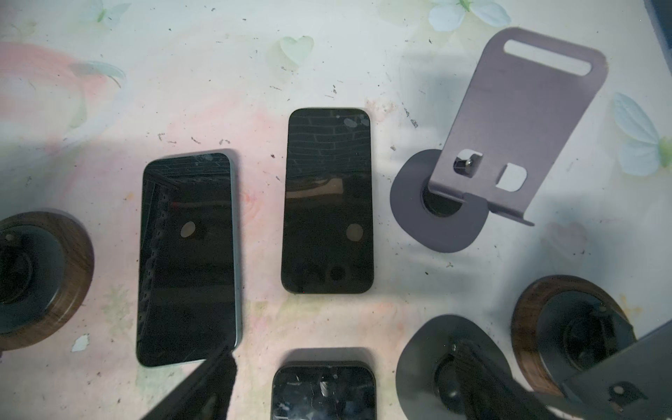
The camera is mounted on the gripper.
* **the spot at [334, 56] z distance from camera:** 23.4 cm
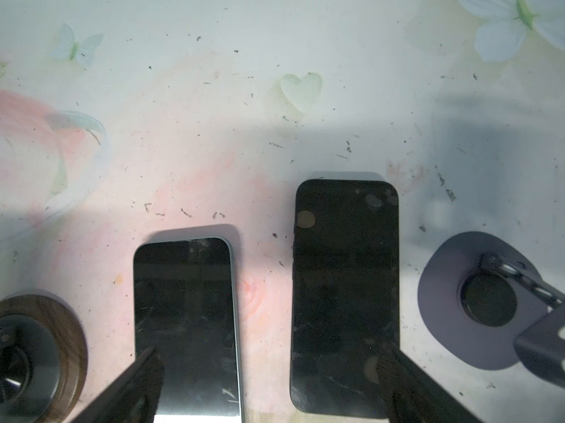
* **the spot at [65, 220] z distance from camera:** 17.4 cm
